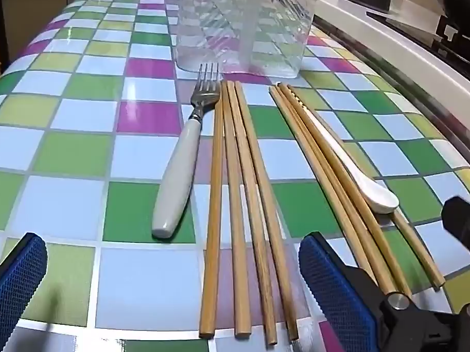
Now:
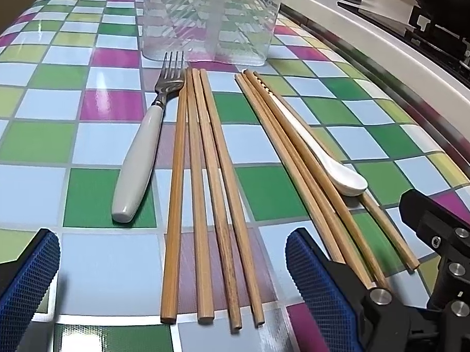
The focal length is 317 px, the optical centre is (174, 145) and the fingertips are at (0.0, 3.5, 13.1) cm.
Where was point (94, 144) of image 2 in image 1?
[132, 157]
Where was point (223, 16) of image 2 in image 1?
[257, 27]
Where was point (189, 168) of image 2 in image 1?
[227, 183]
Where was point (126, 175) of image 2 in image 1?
[166, 190]
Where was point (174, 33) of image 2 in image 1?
[209, 44]
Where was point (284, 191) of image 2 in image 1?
[318, 207]
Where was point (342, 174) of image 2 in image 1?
[374, 190]
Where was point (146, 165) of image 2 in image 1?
[185, 181]
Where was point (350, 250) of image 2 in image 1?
[381, 267]
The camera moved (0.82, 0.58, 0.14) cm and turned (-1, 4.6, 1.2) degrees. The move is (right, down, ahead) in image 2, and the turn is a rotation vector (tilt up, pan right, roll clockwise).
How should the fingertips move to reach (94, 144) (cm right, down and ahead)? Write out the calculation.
Match in image 1: (132, 157)
Lens distortion: too large to triangulate
Depth by eye: about 20.2 cm
Right of the camera = (x - centre x) * depth / focal length = (94 - 174) * 20.2 / 317 = -5.1 cm
Down from the camera = (y - centre y) * depth / focal length = (144 - 145) * 20.2 / 317 = -0.1 cm
Offset = (right, down, depth) - fingertips = (-5.1, -0.1, 20.2) - (0.0, 3.5, 13.1) = (-5.1, -3.6, 7.1) cm
Is that point where the fingertips would close? no
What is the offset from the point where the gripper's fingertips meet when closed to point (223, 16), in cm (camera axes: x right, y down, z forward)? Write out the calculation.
Match in image 1: (257, 27)
Lens distortion: too large to triangulate
Depth by eye: about 30.8 cm
Right of the camera: about 5.1 cm
Down from the camera: about -13.3 cm
Offset = (right, down, depth) - fingertips = (5.1, -13.3, 30.8) - (0.0, 3.5, 13.1) = (5.1, -16.8, 17.7) cm
Is that point where the fingertips would close? no
